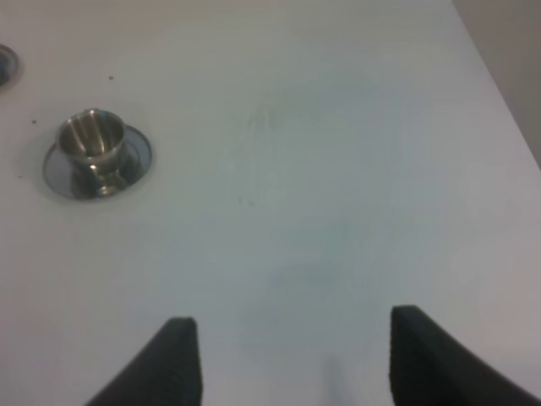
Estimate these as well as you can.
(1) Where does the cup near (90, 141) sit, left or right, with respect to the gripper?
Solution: left
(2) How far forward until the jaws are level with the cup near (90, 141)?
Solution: around 33.4 cm
